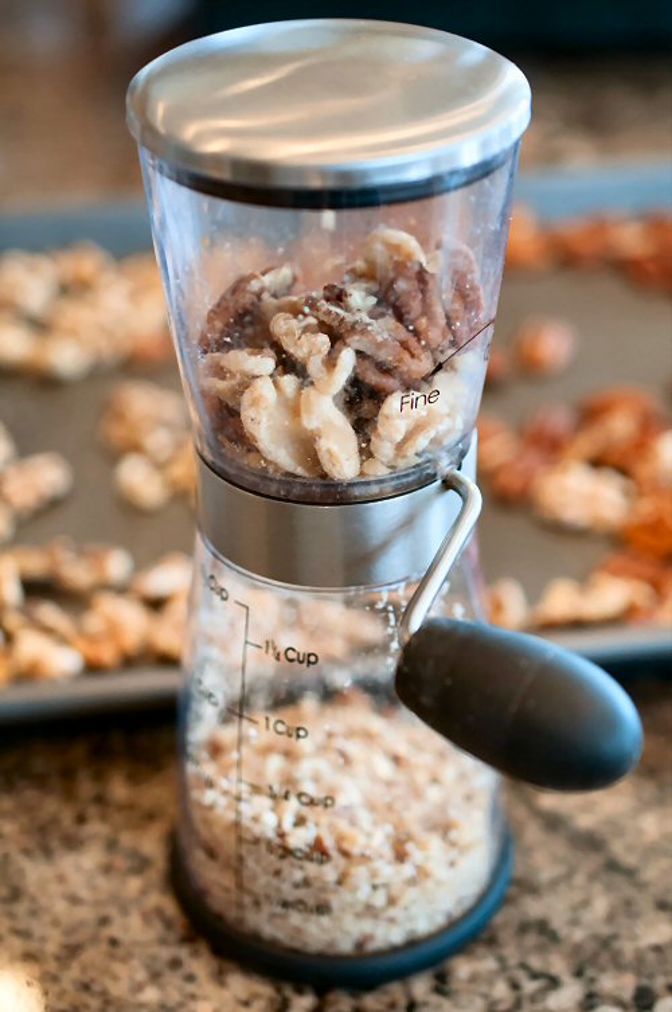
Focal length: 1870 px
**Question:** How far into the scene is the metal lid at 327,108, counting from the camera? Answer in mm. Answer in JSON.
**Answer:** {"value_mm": 404}

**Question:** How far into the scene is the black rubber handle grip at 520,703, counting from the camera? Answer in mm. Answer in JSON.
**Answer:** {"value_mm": 400}

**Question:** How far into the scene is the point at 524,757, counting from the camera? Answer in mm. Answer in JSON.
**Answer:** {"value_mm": 402}

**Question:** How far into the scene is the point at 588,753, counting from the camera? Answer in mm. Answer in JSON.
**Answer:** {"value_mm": 396}

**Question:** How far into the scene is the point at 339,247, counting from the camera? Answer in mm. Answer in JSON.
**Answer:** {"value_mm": 435}

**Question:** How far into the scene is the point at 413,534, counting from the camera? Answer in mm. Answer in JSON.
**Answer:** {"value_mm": 446}

